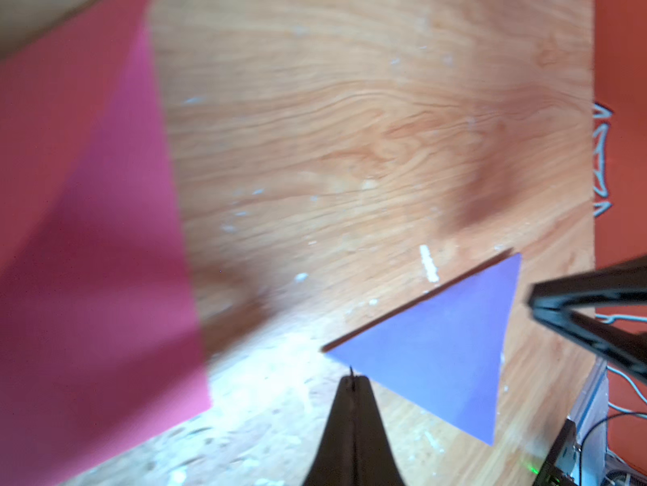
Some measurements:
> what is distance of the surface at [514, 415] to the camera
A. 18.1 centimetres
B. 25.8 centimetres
B. 25.8 centimetres
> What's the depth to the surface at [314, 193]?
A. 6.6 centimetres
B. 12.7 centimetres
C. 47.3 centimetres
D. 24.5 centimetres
B. 12.7 centimetres
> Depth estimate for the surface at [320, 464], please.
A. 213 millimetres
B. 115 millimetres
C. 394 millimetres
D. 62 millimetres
D. 62 millimetres
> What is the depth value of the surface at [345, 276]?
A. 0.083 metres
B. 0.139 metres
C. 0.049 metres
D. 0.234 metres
B. 0.139 metres
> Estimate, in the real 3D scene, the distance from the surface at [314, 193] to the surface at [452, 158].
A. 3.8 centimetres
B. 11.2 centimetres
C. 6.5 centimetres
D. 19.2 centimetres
B. 11.2 centimetres
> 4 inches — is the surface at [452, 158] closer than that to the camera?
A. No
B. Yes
A. No
